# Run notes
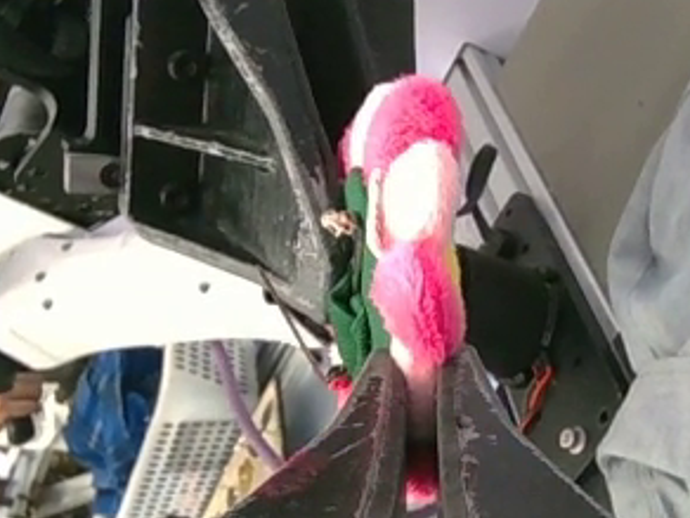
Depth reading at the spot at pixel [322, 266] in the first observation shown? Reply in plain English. The depth is 162 millimetres.
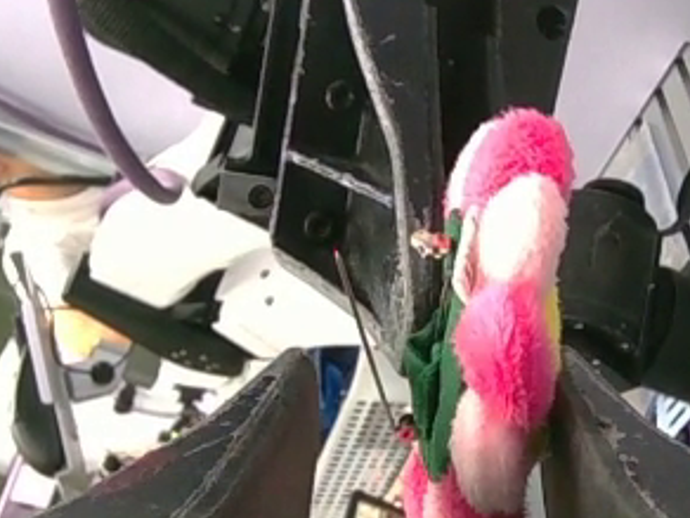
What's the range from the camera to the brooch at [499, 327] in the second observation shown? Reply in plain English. 111 millimetres from the camera.
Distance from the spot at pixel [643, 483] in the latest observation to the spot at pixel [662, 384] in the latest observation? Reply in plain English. 379 millimetres or so.
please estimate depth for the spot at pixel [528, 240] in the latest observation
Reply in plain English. It's 113 millimetres away.
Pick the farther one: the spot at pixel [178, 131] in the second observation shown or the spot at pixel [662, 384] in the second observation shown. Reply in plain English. That's the spot at pixel [178, 131] in the second observation shown.
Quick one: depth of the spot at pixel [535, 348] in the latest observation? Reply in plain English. 111 millimetres or so.
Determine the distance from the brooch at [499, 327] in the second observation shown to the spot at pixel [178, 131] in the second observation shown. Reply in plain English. My estimate is 699 millimetres.
